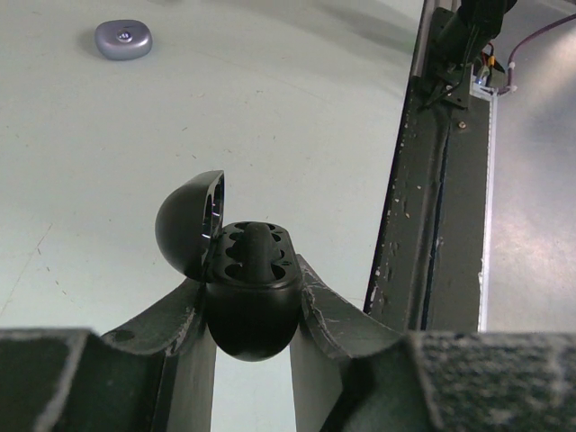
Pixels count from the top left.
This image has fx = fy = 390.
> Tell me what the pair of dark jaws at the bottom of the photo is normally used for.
They are normally used for gripping and holding objects.
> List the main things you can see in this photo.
There is a rounded black case with an open lid and holes inside, a small grey-purple rounded object, a pale tabletop, a dark metal rail, some cables and the gripper's jaws.
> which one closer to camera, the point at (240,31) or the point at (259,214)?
point at (259,214)
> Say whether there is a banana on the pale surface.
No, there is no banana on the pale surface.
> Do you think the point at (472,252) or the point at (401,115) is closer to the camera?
point at (472,252)
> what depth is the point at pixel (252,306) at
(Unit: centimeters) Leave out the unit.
8.9
